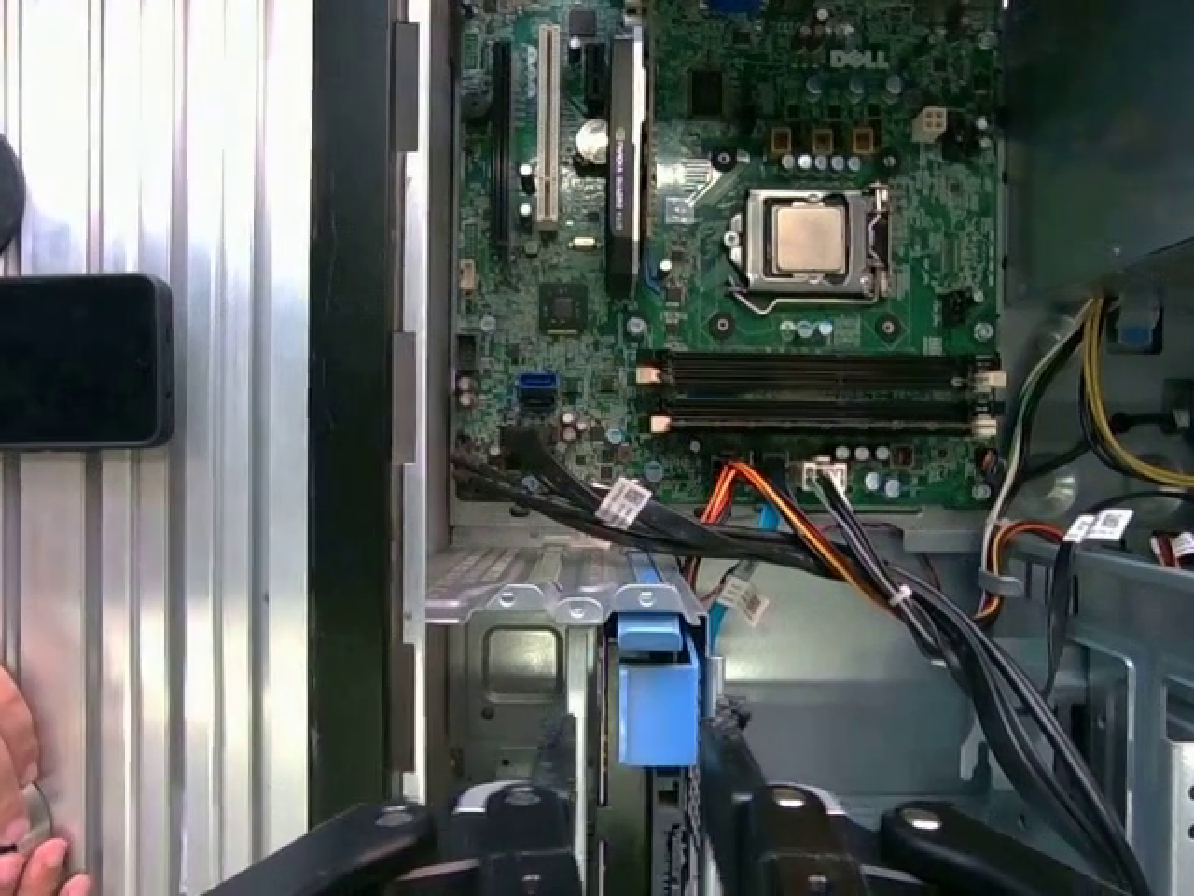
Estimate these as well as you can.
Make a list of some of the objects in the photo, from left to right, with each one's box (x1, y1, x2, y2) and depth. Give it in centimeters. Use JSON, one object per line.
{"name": "black smartphone", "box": [0, 274, 174, 450], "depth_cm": 33.2}
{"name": "green motherboard", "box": [453, 0, 1002, 510], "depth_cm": 33.0}
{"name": "black cable bundle", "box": [453, 431, 1149, 896], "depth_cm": 23.5}
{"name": "blue plastic latch", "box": [616, 612, 683, 653], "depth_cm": 18.7}
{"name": "blue plastic latch", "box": [618, 633, 700, 767], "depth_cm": 19.2}
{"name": "silver CPU processor", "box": [726, 185, 890, 315], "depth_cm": 32.5}
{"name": "blue plastic latch", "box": [1112, 295, 1162, 353], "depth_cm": 34.0}

